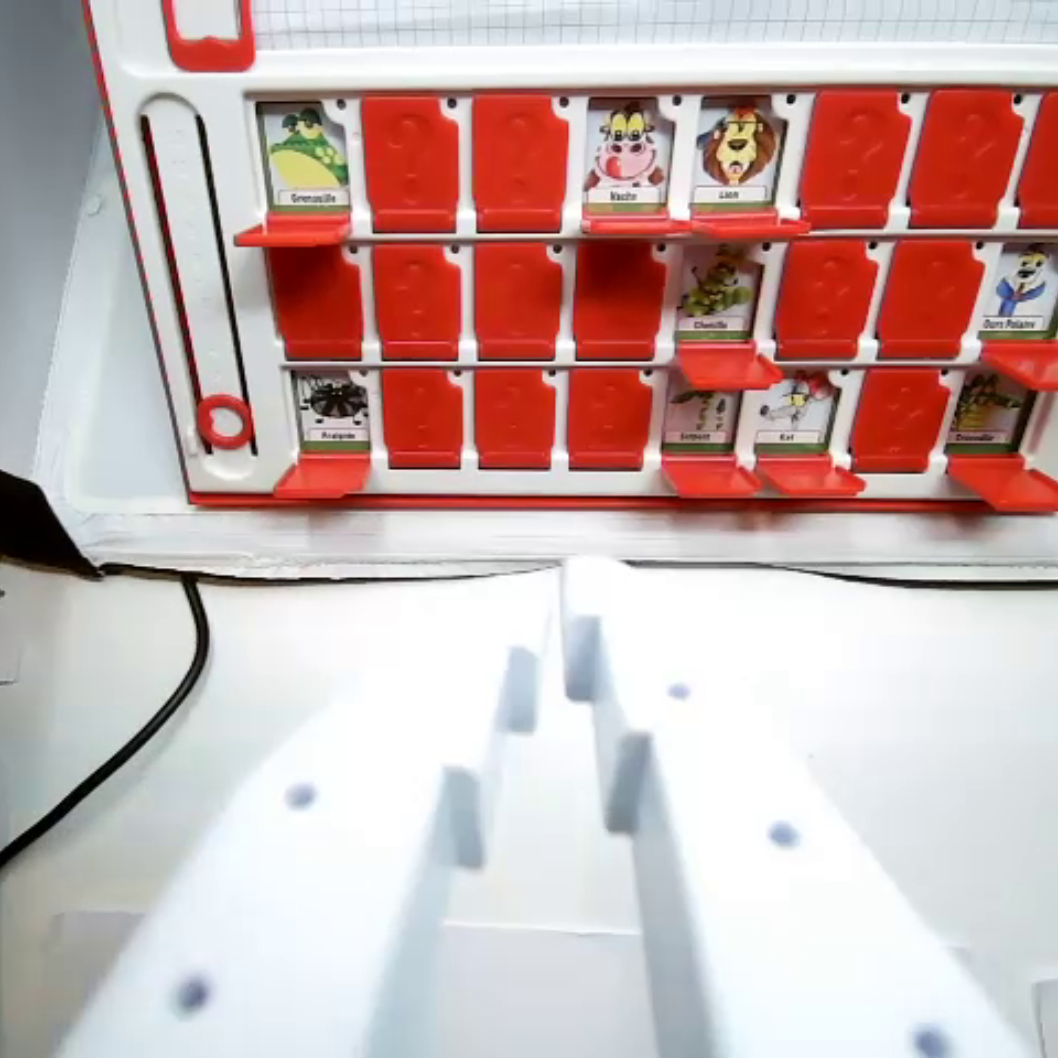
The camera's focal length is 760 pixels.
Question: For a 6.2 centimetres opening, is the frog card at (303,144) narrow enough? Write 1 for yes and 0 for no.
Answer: 1

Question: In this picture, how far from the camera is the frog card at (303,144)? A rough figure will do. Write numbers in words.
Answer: Twenty-three centimetres.

